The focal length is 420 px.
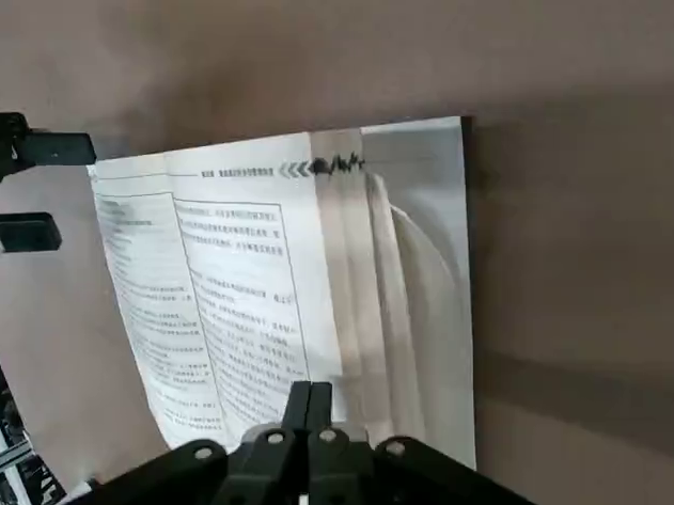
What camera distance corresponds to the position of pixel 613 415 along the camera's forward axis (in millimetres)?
147

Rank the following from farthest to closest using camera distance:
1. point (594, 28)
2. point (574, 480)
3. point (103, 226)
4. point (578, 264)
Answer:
point (103, 226)
point (574, 480)
point (578, 264)
point (594, 28)

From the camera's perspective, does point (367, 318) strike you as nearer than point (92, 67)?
Yes

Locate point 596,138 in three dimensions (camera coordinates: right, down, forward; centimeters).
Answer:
(8.0, -3.5, 12.6)

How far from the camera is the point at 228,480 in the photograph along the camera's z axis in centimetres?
8.5

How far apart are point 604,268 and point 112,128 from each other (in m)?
0.34

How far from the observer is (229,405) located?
0.879 ft

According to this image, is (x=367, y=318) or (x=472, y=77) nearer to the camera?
(x=472, y=77)

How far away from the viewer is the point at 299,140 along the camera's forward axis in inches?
6.29

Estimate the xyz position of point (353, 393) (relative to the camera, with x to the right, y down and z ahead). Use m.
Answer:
(0.007, 0.060, 0.176)

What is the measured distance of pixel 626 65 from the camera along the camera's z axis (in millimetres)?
117

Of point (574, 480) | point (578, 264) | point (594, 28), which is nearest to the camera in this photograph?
point (594, 28)

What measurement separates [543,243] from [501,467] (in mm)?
107

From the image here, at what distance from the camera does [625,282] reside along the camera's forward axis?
0.434 feet

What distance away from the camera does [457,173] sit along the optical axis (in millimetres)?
152

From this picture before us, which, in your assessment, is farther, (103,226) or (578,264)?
(103,226)

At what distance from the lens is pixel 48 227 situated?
0.824 ft

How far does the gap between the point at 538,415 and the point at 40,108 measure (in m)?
0.49

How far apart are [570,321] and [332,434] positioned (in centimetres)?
9.6

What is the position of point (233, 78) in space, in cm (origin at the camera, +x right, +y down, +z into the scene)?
(-5.5, -9.3, 22.1)

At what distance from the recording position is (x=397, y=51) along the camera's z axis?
0.520 feet

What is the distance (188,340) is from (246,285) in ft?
0.33

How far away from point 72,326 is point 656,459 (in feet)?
2.09
